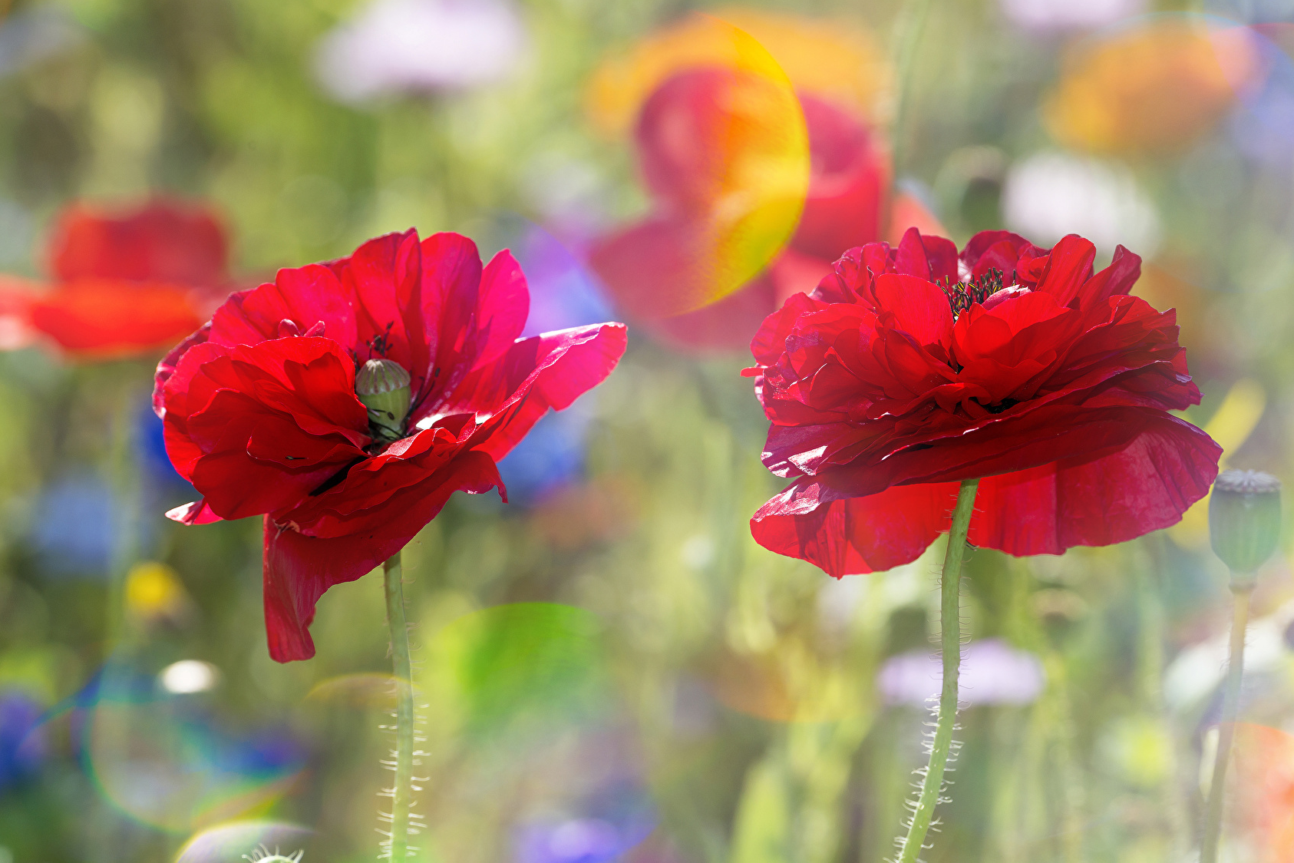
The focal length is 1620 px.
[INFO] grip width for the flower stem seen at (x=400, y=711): 0.1 in
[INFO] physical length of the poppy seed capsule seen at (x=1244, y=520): 0.7 in
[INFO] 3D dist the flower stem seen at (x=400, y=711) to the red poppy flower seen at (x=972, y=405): 3.9 in
